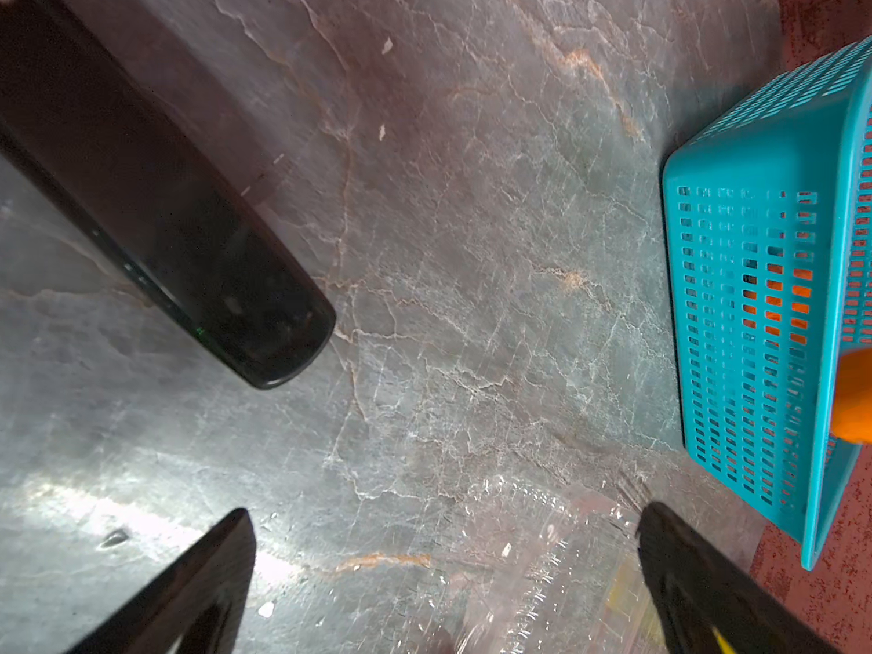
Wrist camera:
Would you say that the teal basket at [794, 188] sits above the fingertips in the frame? Yes.
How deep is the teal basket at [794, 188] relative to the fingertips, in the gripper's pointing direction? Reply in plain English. Approx. 5.7in.
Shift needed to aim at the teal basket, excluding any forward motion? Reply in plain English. 7.2in right and 1.8in up in the gripper's own frame.
